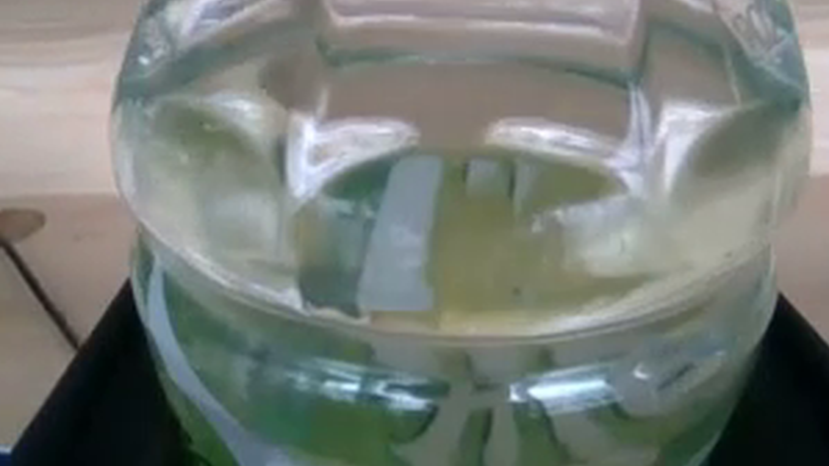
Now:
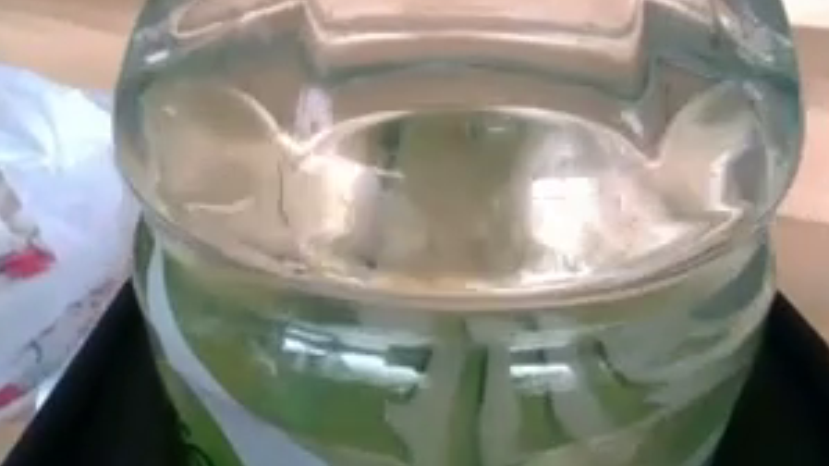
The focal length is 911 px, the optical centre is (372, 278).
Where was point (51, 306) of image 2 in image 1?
out of view
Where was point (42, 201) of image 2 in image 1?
out of view
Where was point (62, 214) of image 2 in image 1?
out of view
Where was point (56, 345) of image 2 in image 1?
out of view
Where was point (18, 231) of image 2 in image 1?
out of view
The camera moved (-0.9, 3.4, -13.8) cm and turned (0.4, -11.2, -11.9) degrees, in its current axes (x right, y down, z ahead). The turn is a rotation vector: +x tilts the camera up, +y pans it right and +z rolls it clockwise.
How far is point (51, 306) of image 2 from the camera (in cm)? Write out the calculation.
Match in image 1: out of view, so can't triangulate
Depth ≈ 46.6 cm
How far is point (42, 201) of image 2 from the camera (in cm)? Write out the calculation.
Match in image 1: out of view, so can't triangulate
Depth ≈ 60.0 cm
